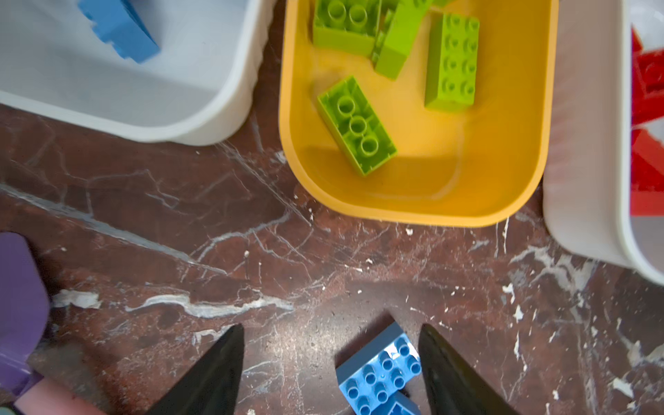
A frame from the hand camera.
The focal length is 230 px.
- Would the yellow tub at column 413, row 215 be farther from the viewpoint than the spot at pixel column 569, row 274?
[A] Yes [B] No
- [B] No
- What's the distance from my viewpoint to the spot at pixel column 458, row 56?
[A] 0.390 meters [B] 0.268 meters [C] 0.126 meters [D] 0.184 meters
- [D] 0.184 meters
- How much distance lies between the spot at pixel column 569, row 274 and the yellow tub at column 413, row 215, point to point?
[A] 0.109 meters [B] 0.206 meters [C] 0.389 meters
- [B] 0.206 meters
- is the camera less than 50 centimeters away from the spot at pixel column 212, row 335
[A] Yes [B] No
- [A] Yes
